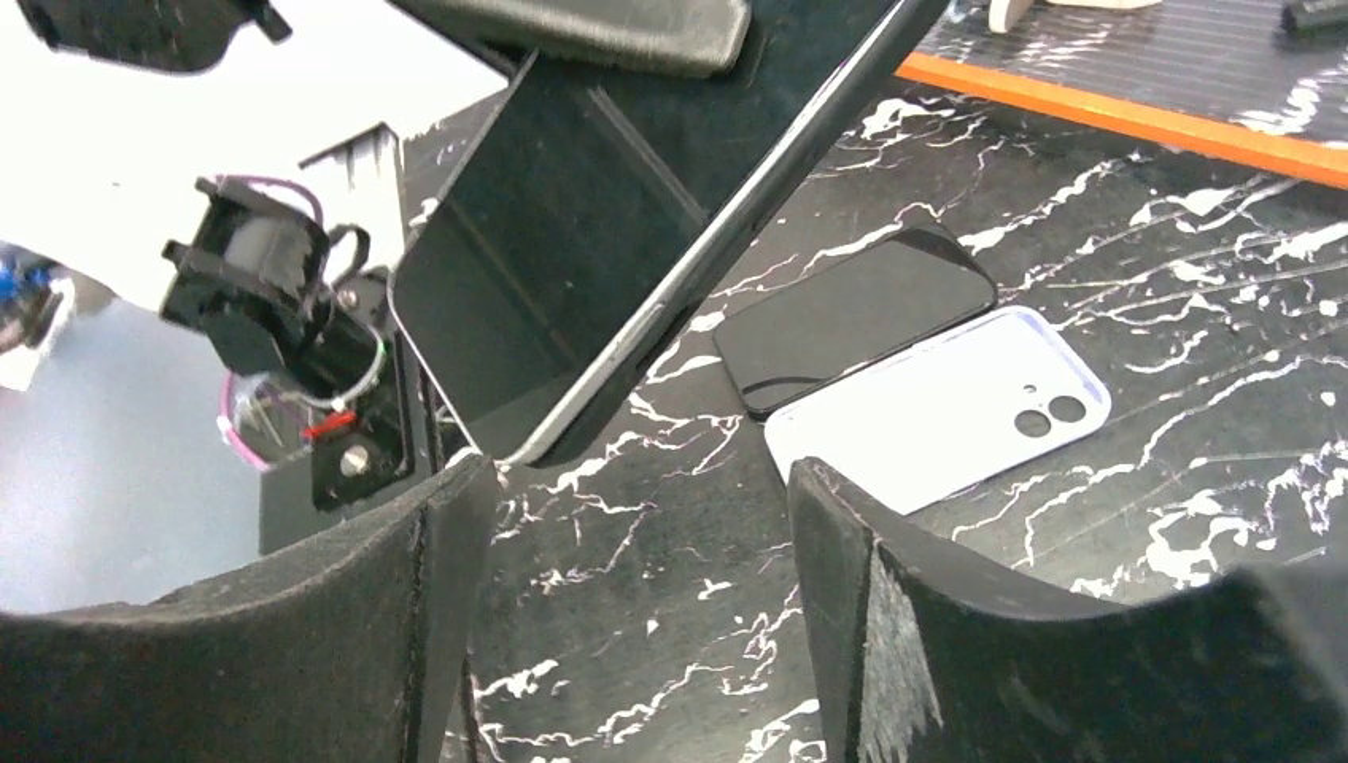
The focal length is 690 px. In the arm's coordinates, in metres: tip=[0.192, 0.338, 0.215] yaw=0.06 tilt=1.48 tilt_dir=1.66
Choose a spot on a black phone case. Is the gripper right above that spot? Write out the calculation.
Black phone case: at (929, 239)
Spot straight below the gripper: (790, 666)
Error right in the image ≈ 0.106 m
Error up in the image ≈ 0.221 m
Image right, in the arm's axes = (cos(yaw), sin(yaw)) = (cos(0.06), sin(0.06)) = (0.998, 0.060)
Image up, in the arm's axes = (-sin(yaw), cos(yaw)) = (-0.060, 0.998)
Move = error right × image right + error up × image up = 0.106 × (0.998, 0.060) + 0.221 × (-0.060, 0.998) = (0.093, 0.227) m
Target = tip + move = (0.192, 0.338) + (0.093, 0.227) = (0.285, 0.565) m
Distance to move = √(0.093² + 0.227²) = 0.245 m
Lined up (within 0.02 m)? 0.245 ≥ 0.02, so no
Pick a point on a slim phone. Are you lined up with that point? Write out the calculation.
Slim phone: at (910, 286)
Spot straight below the gripper: (790, 666)
Error right in the image ≈ 0.089 m
Error up in the image ≈ 0.189 m
Image right, in the arm's axes = (cos(yaw), sin(yaw)) = (cos(0.06), sin(0.06)) = (0.998, 0.060)
Image up, in the arm's axes = (-sin(yaw), cos(yaw)) = (-0.060, 0.998)
Move = error right × image right + error up × image up = 0.089 × (0.998, 0.060) + 0.189 × (-0.060, 0.998) = (0.077, 0.194) m
Target = tip + move = (0.192, 0.338) + (0.077, 0.194) = (0.269, 0.532) m
Distance to move = √(0.077² + 0.194²) = 0.209 m
Lined up (within 0.02 m)? 0.209 ≥ 0.02, so no
